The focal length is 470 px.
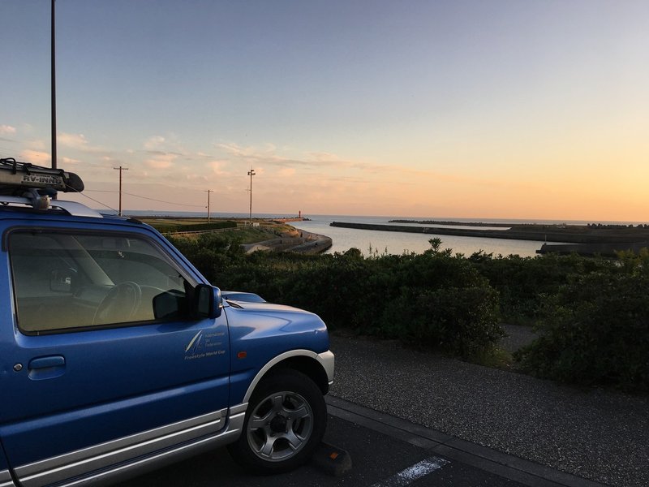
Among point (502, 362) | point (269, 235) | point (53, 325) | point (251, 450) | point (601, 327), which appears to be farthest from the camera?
point (269, 235)

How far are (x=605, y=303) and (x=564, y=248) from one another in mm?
56044

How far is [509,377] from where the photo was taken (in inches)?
221

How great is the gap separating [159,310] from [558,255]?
12605 millimetres

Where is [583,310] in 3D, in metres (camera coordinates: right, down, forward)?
(3.00, 0.77, 5.40)

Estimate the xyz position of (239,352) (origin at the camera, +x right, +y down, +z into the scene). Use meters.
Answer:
(-0.57, 0.74, 3.15)

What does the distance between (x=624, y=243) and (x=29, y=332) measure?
6593 cm

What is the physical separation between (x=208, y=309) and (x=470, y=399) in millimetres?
3268

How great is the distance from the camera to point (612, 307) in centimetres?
512

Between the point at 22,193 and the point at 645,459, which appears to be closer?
the point at 22,193

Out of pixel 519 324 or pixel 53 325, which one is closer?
pixel 53 325

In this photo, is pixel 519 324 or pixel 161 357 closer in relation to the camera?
pixel 161 357

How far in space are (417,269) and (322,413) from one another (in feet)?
14.8

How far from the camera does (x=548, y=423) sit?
4.36 meters

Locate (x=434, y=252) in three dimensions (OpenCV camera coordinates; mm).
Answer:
(1982, 154, 8414)

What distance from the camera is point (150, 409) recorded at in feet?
8.86

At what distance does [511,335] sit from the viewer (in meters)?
8.61

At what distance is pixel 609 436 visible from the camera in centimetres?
411

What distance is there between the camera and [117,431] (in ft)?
8.40

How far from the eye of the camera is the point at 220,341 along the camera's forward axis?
10.0 ft

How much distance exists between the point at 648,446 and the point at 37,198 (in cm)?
490

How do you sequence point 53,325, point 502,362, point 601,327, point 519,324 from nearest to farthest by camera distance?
point 53,325 < point 601,327 < point 502,362 < point 519,324

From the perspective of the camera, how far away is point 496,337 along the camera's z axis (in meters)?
6.62
